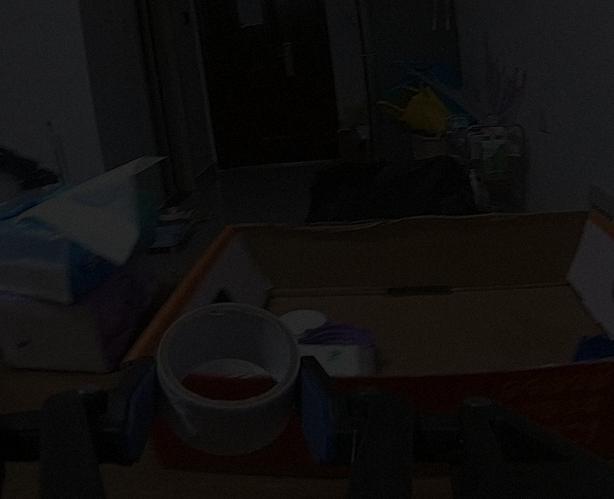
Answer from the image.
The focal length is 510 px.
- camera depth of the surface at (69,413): 82 millimeters
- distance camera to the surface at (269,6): 4251 millimeters
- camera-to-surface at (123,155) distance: 2827 millimeters
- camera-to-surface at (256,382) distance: 230 millimeters
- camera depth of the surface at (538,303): 410 millimeters
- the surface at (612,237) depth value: 364 millimeters
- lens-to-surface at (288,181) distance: 4034 millimeters
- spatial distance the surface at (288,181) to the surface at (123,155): 1521 millimeters
